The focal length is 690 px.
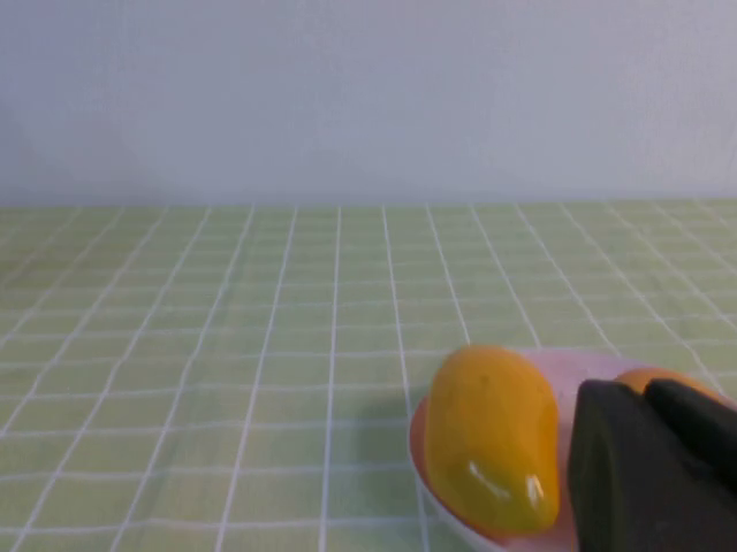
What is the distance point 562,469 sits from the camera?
0.358 metres

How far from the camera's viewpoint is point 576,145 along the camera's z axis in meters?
0.735

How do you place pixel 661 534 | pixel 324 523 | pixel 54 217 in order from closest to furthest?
1. pixel 661 534
2. pixel 324 523
3. pixel 54 217

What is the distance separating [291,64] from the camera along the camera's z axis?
69.0 centimetres

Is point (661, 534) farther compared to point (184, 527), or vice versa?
point (184, 527)

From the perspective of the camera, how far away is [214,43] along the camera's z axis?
0.680 m

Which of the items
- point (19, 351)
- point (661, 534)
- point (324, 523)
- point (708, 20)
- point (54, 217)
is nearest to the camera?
point (661, 534)

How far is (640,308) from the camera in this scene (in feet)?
1.743

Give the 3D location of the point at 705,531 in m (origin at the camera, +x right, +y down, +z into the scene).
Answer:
(0.033, 0.024, 0.068)

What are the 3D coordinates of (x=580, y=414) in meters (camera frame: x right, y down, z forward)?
(0.034, 0.020, 0.111)

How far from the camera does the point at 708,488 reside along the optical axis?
0.257 feet

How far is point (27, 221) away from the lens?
29.35 inches

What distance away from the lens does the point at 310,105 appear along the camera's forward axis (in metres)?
0.711

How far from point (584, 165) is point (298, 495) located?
1.742ft

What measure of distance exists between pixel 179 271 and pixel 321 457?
29.4cm

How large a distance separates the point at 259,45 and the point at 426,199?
0.776ft

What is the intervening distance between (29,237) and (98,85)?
16.7 centimetres

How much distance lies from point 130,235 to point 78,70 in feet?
0.556

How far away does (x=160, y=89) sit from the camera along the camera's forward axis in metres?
0.704

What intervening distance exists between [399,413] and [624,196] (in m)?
0.470

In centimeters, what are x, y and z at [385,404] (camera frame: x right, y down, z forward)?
(1.3, 7.3, 42.4)

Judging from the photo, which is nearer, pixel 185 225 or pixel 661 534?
pixel 661 534

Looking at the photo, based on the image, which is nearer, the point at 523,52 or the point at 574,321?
the point at 574,321
